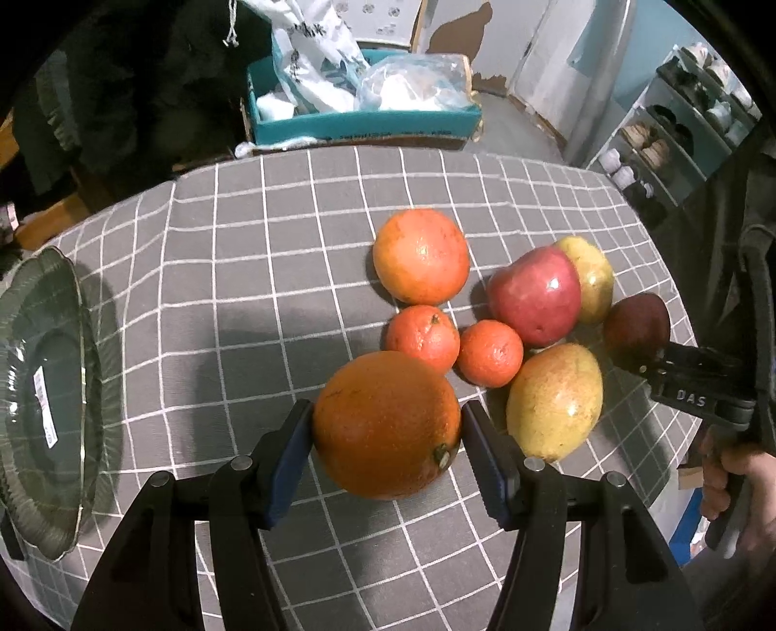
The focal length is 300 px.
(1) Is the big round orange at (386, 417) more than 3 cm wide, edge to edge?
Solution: yes
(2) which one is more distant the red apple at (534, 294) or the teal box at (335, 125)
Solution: the teal box
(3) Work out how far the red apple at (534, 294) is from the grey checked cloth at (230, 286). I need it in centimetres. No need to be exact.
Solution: 20 cm
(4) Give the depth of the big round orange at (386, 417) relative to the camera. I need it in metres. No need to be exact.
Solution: 0.09 m
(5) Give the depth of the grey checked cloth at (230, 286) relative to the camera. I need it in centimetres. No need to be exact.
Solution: 18 cm
